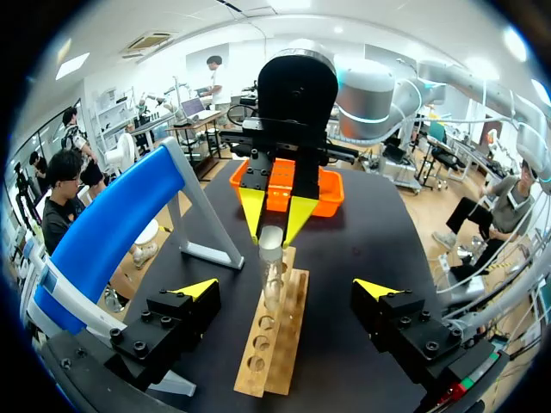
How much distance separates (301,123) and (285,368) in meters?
0.331

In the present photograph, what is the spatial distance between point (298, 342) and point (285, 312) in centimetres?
6.0

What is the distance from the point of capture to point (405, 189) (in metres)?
1.971

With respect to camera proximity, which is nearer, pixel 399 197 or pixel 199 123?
pixel 399 197

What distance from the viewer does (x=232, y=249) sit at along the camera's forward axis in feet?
1.124

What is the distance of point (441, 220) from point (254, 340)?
2.330 m

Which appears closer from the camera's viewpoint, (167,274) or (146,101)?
(167,274)

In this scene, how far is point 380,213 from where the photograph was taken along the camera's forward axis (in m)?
0.500

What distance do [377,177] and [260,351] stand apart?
70.8 centimetres

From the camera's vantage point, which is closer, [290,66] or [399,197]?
[290,66]

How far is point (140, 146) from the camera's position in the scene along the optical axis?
2897mm

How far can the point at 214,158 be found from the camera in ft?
8.124

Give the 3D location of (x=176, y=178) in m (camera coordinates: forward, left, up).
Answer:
(0.220, 0.150, 0.052)

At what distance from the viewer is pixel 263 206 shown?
142 millimetres

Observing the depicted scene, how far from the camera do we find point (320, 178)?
0.549m

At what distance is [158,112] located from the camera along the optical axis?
7.679 feet

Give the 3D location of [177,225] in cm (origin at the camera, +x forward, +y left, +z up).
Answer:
(33.1, 21.9, -2.1)

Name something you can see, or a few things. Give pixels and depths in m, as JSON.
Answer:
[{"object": "tube", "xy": [271, 268], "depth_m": 0.143}]
